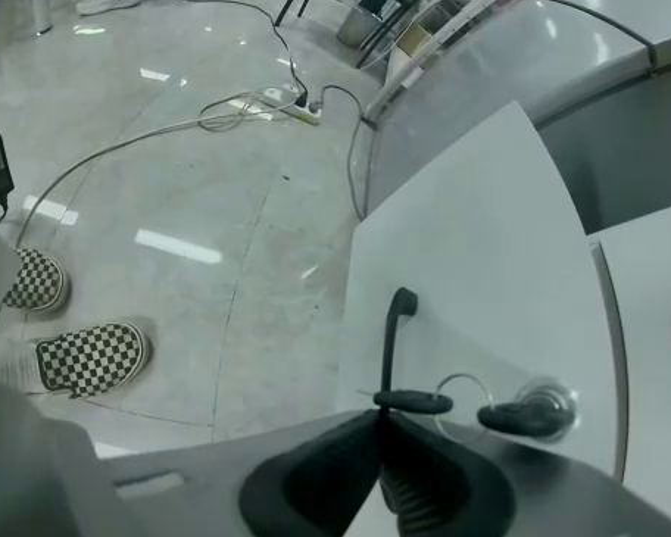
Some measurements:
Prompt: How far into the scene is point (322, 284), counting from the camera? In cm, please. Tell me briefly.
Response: 53 cm, roughly.

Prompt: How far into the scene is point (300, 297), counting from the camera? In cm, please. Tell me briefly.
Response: 50 cm, roughly.

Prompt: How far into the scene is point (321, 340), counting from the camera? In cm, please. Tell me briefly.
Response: 48 cm, roughly.

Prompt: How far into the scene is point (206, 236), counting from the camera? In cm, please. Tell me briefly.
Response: 46 cm, roughly.

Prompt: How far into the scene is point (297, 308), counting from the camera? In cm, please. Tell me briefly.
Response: 49 cm, roughly.

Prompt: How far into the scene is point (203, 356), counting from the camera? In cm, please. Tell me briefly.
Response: 38 cm, roughly.

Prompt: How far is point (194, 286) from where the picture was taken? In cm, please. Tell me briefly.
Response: Roughly 42 cm.

